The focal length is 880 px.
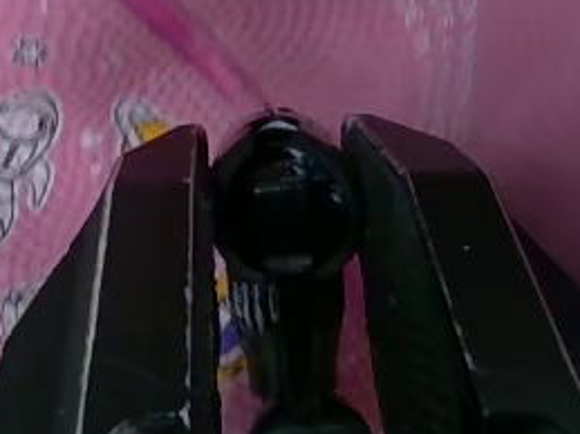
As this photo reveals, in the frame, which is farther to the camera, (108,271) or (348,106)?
(348,106)

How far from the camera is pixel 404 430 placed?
3.25 inches

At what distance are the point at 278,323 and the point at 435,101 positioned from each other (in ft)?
0.116

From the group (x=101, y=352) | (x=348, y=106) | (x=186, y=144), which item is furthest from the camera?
(x=348, y=106)

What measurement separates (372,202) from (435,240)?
0.78 inches

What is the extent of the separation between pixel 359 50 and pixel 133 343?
61 mm

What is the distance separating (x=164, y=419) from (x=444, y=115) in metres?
0.064

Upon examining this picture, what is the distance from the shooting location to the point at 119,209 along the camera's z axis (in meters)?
0.080

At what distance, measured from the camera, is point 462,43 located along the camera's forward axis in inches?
4.31

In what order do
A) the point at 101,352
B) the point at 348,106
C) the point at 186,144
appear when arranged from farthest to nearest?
the point at 348,106 > the point at 186,144 > the point at 101,352

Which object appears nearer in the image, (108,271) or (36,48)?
(108,271)

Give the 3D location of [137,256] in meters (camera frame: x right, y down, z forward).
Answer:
(-0.013, 0.003, 0.073)

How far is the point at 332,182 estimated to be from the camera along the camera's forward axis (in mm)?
96

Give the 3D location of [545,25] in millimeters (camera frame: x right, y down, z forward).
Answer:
(28, -21, 100)

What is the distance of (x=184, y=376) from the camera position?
6.4 cm

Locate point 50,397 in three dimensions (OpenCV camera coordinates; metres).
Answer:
(-0.017, 0.013, 0.064)

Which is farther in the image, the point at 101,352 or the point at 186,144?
the point at 186,144

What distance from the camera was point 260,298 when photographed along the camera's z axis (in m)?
0.099

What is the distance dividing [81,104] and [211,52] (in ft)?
0.060

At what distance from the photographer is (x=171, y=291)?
7.0 cm

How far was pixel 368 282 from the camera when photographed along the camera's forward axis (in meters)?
0.098

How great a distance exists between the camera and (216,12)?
111 millimetres
